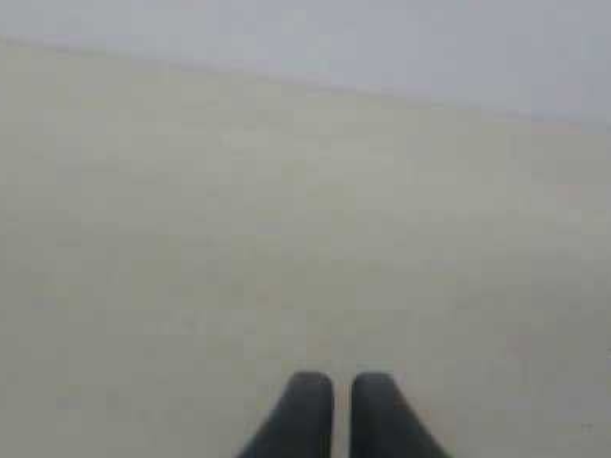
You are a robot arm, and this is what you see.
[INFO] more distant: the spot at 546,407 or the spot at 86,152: spot at 86,152
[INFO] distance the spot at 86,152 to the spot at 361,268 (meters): 0.215
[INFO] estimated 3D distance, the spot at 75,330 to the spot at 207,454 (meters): 0.104
